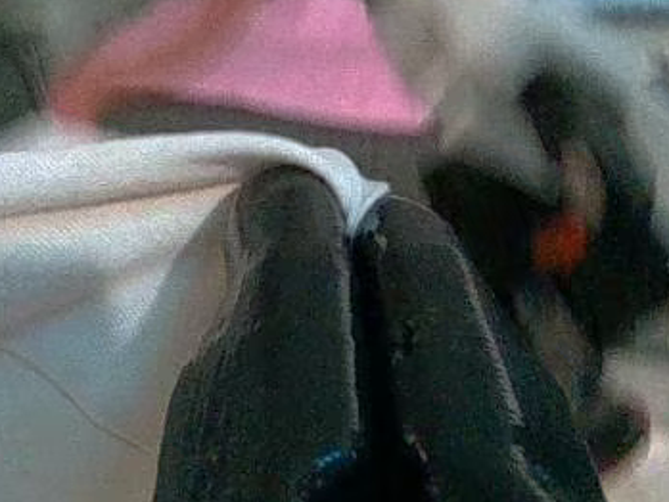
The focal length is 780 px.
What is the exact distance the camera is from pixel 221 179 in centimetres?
9.6

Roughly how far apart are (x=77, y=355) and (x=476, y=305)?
0.180 feet

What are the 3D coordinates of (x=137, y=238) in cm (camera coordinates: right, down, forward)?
(-2.5, -0.2, 9.7)

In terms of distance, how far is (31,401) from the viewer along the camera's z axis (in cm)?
10.0

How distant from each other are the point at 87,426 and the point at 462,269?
57mm

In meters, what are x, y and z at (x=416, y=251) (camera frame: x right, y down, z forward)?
(0.008, 0.000, 0.078)

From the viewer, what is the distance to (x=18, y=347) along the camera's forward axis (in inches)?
3.88

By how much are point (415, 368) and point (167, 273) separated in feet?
0.149

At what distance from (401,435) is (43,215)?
56 mm

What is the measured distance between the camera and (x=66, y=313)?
0.097m

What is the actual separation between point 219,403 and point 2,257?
0.046m

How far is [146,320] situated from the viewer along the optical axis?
101 mm

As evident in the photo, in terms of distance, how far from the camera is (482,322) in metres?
0.068

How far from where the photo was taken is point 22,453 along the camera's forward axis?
10.2 centimetres

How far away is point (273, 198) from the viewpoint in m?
0.087

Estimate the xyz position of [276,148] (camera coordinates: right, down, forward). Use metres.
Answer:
(-0.007, -0.012, 0.093)

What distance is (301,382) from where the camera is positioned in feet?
0.202
